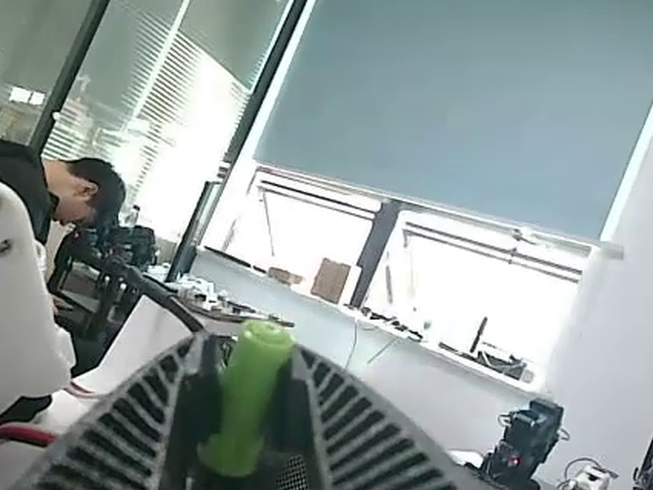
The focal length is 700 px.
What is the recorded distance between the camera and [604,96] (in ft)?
6.690

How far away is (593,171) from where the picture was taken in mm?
2002

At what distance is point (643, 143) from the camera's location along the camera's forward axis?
1.945m

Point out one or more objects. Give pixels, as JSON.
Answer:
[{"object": "pen", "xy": [252, 367]}]

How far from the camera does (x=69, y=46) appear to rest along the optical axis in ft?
8.038

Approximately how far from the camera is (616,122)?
1999 mm

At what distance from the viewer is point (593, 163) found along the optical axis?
79.01 inches
